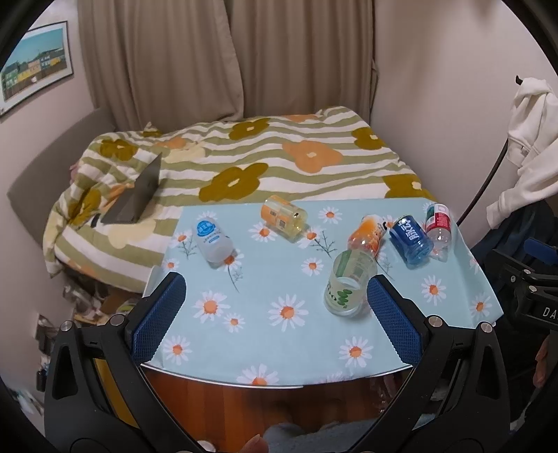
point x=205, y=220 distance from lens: 16.0 in
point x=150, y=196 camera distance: 34.5 in
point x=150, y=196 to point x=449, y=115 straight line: 56.2 in
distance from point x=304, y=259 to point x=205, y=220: 8.2 in
